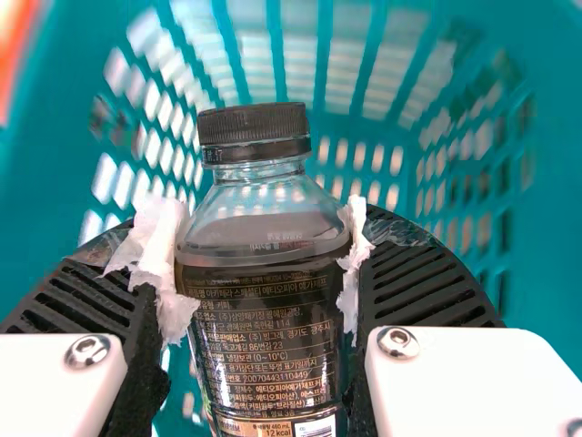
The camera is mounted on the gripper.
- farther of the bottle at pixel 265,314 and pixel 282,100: Pixel 282,100
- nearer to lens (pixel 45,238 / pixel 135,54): Pixel 45,238
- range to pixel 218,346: 104 mm
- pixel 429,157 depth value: 298 mm
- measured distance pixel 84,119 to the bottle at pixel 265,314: 159 mm
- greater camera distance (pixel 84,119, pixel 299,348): Pixel 84,119
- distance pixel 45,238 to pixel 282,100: 233 mm
